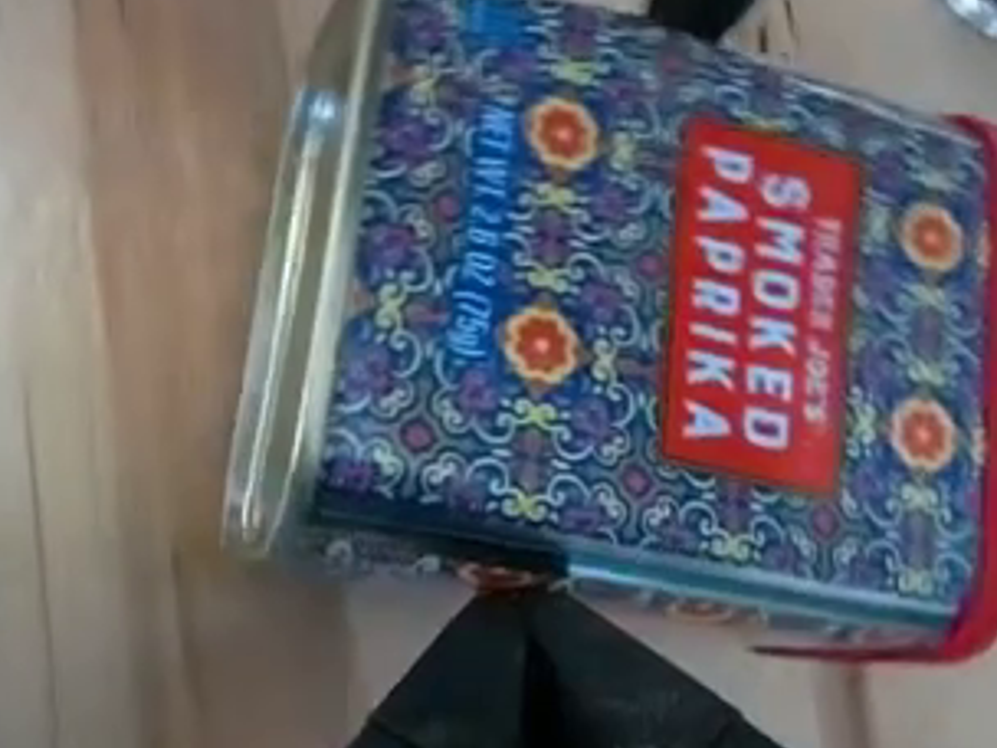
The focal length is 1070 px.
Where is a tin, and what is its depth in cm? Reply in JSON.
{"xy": [637, 339], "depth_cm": 10.0}
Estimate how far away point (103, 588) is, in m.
0.132
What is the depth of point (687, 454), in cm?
9.9
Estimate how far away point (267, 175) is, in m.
0.149
